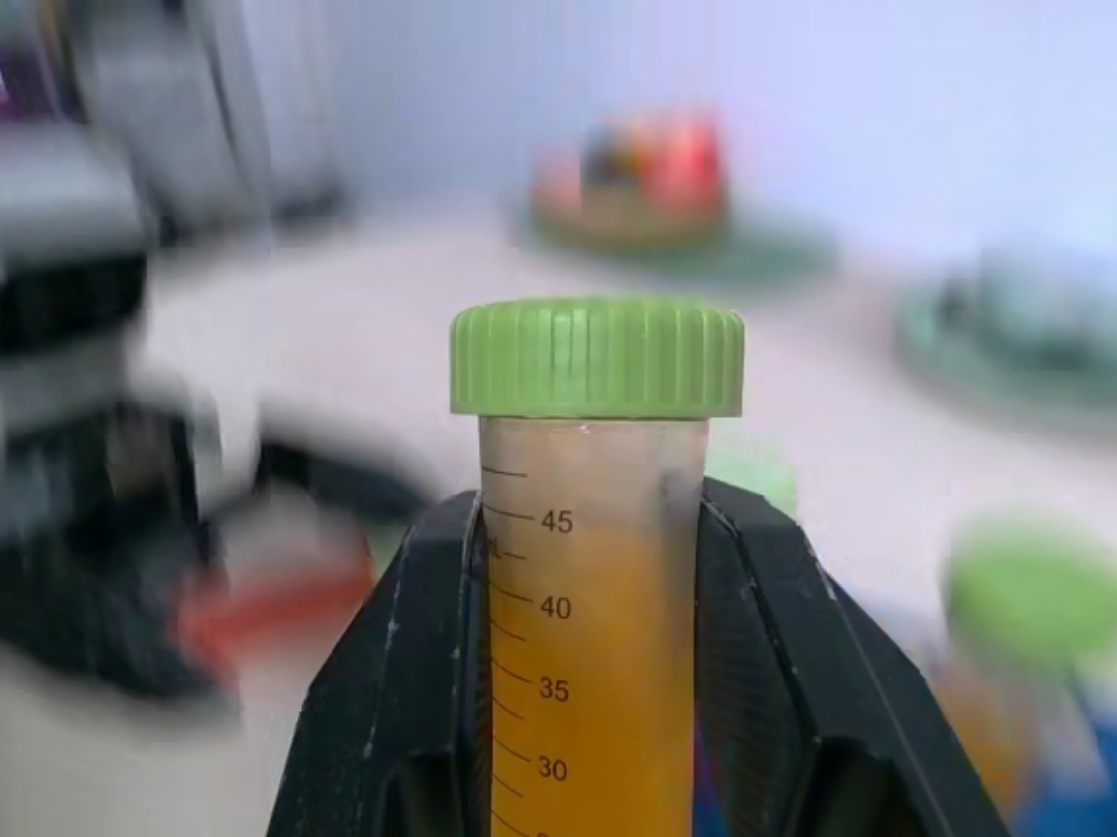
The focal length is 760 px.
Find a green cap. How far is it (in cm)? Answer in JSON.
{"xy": [598, 356], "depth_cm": 8.0}
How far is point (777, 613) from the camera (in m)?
0.068
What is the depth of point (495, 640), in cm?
9.2
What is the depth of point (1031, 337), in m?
0.408
